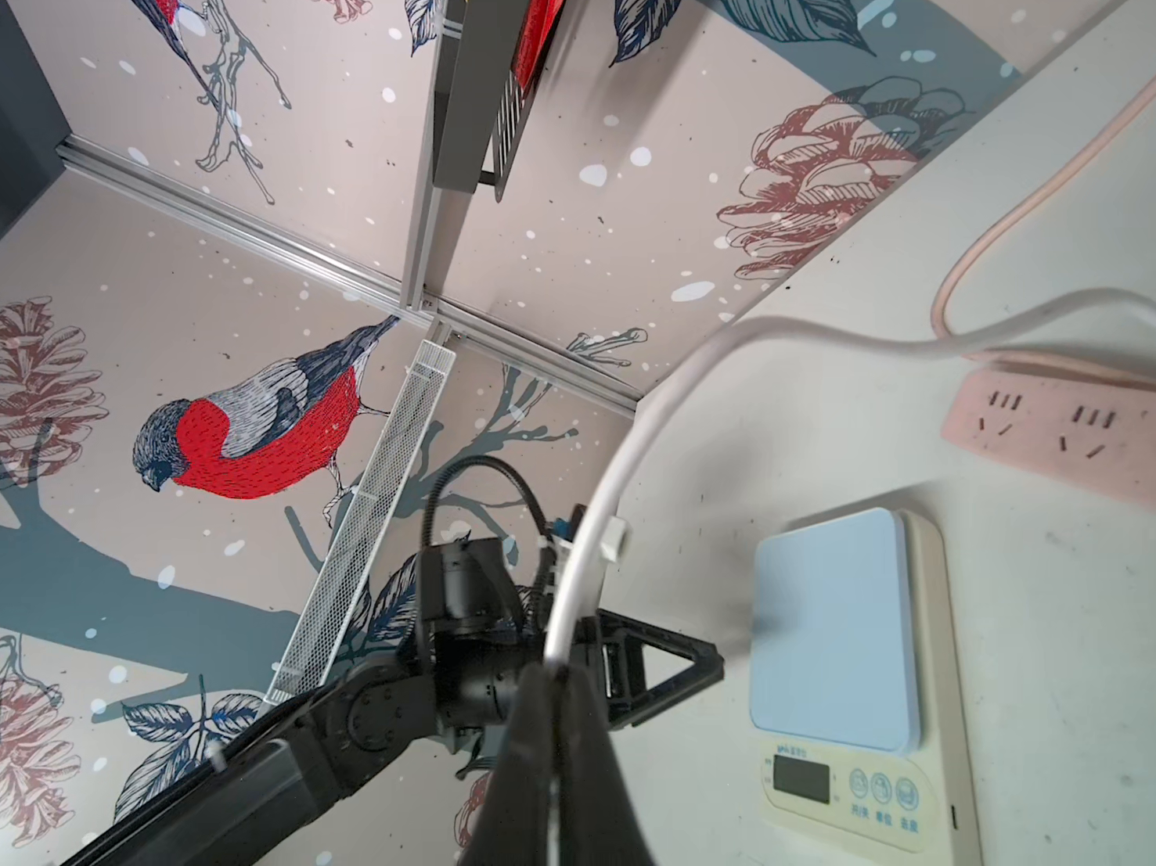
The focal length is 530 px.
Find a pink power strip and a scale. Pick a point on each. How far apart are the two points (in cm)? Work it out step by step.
Pink power strip: pixel (1097, 437), depth ≈ 23.8 cm
Scale: pixel (857, 711), depth ≈ 29.7 cm
Gap in the image plane ≈ 16.7 cm
Depth gap = 29.7 − 23.8 = 5.9 cm
Straight-line distance = √(gap in the image plane² + depth gap²) = √(16.7² + 5.9²) = 17.7 cm
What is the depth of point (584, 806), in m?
0.064
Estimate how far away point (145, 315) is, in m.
0.740
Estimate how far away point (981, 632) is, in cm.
28.2
